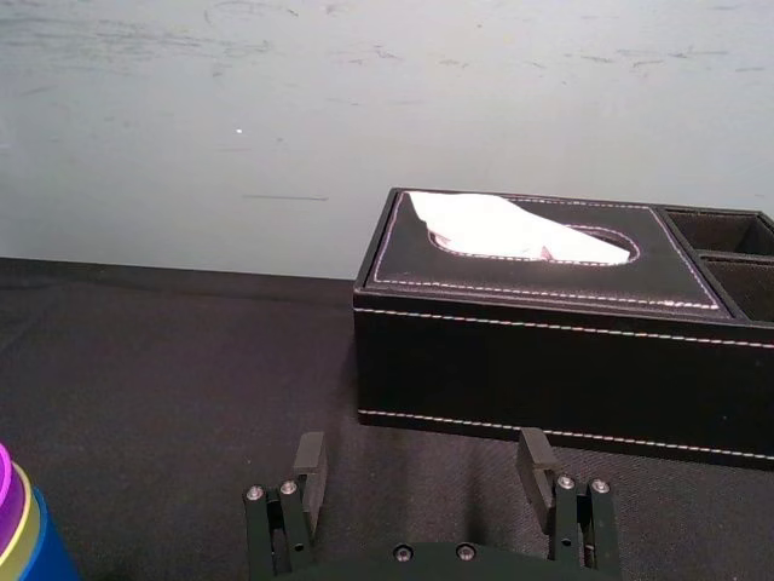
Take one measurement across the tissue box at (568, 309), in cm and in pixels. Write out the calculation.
Physical size ≈ 15.0 cm
Endpoints: (558, 443), (577, 200)
Size in pixels = √((577 − 558)² + (443 − 200)²) = 244 px
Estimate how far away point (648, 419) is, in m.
0.244
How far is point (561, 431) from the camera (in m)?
0.259
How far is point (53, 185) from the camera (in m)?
0.691
